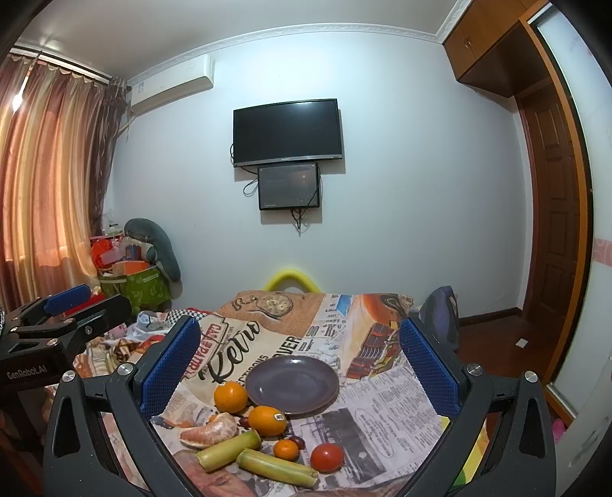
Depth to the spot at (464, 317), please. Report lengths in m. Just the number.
1.550

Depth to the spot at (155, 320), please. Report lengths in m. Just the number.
0.793

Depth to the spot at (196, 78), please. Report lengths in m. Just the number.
1.318

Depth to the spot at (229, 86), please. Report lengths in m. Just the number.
1.456

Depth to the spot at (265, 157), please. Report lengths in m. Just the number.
1.453

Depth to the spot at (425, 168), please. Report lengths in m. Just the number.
1.412

